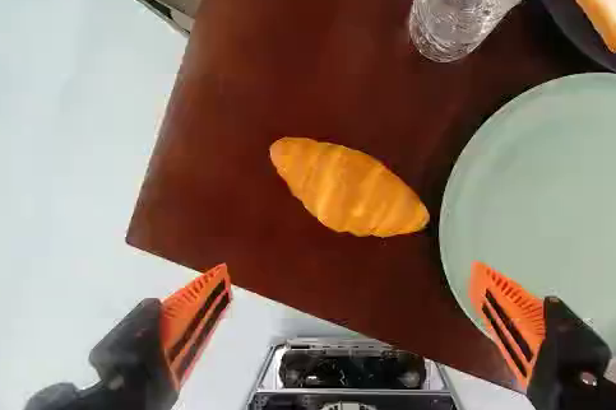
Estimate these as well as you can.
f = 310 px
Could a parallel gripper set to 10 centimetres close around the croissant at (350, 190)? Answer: Yes.
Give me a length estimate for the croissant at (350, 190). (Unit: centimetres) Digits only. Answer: 13.9
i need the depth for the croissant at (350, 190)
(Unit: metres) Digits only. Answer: 0.237
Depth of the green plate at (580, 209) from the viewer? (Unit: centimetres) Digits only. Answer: 27.8
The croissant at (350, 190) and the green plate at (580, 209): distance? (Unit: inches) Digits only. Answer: 8.5
